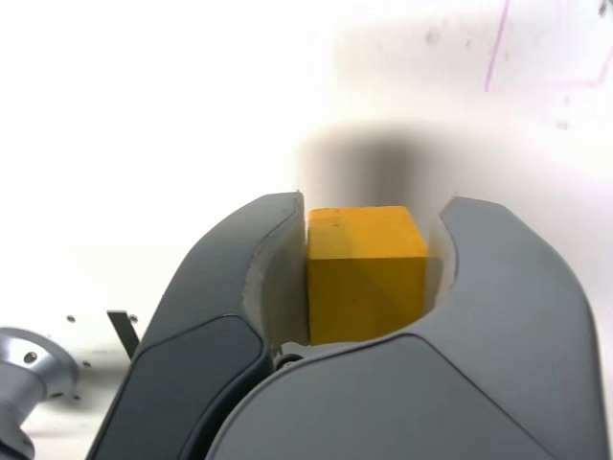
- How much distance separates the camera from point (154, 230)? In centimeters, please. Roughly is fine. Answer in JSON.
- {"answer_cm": 29}
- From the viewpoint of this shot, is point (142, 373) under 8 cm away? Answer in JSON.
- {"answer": true}
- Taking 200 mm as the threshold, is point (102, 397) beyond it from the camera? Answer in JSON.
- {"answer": true}
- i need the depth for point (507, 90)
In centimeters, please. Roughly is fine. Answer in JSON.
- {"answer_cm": 22}
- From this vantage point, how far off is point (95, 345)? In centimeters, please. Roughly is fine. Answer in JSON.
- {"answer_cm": 37}
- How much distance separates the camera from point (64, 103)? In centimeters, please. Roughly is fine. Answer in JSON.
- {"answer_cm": 24}
